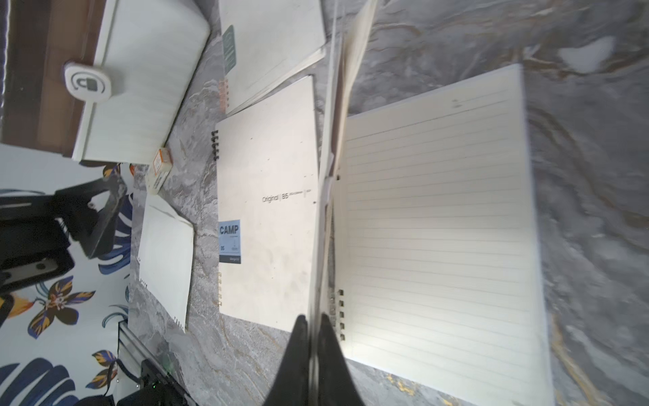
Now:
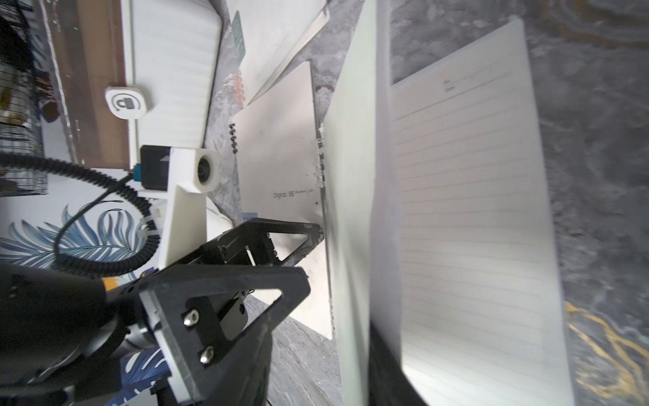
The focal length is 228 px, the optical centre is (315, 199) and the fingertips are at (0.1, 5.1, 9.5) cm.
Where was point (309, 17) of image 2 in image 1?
[307, 50]
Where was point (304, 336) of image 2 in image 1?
[269, 341]
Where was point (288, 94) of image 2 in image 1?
[285, 107]
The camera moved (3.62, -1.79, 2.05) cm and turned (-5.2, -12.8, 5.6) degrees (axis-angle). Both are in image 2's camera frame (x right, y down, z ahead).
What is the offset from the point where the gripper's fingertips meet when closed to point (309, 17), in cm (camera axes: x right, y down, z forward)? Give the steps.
In image 1: (307, 50)
Lens distortion: small
Corrected for the turn = (307, 50) rotated by (5.2, 12.8, -5.6) degrees = (343, 16)
Shift in x = 343 - 309 = 34 px
Pixels from centre = 343 - 315 = 28 px
Depth = (focal length * move right - pixels from centre * move ahead) / shift = (228 * 3.62 - 28 * 2.05) / 34 = (825.36 - 57.4) / 34 = 767.96 / 34 = 22.6 cm
Right of the camera ~ -0.6 cm
Down from the camera ~ -16.8 cm
From the fingertips = (right, down, depth) - fingertips = (-0.6, -16.8, 22.6) - (0.1, 5.1, 9.5) = (-0.7, -21.9, 13.1) cm
Would the fingertips close on that exact spot? no
